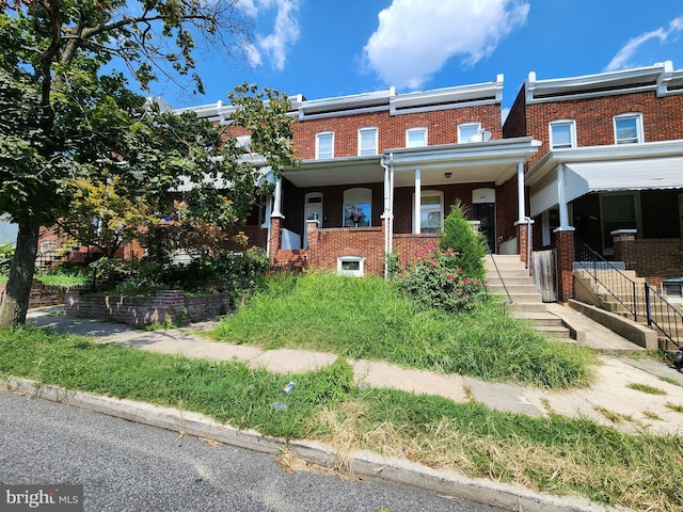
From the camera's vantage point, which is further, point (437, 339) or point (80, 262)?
point (80, 262)

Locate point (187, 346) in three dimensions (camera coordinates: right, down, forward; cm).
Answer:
(-271, 159, 535)

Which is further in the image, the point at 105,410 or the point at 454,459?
the point at 105,410

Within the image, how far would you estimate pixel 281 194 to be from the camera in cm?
1152

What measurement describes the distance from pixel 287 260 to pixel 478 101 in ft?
33.2

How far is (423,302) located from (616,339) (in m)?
3.71

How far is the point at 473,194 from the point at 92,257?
16.3 m

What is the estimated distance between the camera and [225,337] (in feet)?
18.9

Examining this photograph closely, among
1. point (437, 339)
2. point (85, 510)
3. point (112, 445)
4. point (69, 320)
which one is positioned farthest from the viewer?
point (69, 320)

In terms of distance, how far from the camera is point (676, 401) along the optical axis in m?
3.65

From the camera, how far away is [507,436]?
253cm

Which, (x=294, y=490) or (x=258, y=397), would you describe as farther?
(x=258, y=397)

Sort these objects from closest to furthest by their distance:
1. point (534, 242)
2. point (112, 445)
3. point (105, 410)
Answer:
point (112, 445), point (105, 410), point (534, 242)

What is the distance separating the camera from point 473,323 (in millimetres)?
5496

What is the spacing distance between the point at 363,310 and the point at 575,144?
10.9 metres

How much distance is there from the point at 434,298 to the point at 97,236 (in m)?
10.5

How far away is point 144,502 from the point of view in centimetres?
203

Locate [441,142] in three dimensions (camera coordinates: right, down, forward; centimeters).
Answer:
(415, -472, 1263)

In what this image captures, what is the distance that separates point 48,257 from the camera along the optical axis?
42.7ft

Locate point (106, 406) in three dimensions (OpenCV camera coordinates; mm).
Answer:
(-2515, 1614, 3250)

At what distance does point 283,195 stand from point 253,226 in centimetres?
172

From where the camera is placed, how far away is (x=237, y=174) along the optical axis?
24.3ft

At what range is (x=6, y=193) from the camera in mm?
4531
